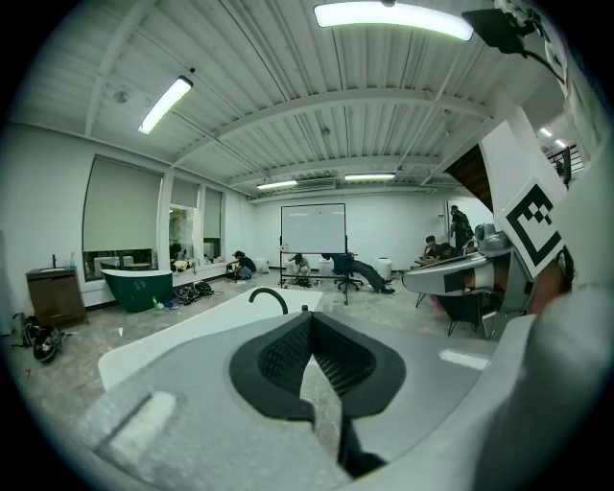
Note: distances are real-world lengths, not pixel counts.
distance from point [389, 140] to point [224, 203]:
4.17 meters.
extra depth of point [229, 205] over point [318, 128]:
1.92 meters.
pixel of the spout:
[264, 290]
